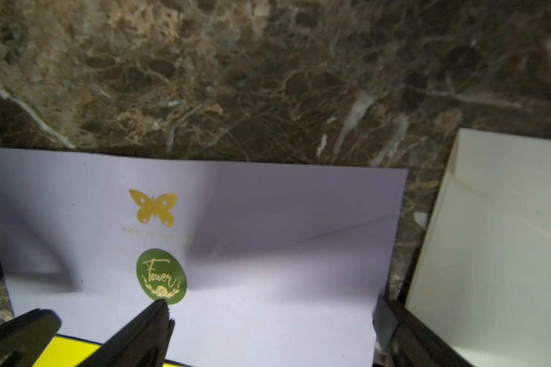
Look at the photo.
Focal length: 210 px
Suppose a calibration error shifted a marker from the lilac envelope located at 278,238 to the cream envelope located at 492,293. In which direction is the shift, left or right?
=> right
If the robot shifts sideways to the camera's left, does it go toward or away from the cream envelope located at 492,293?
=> away from
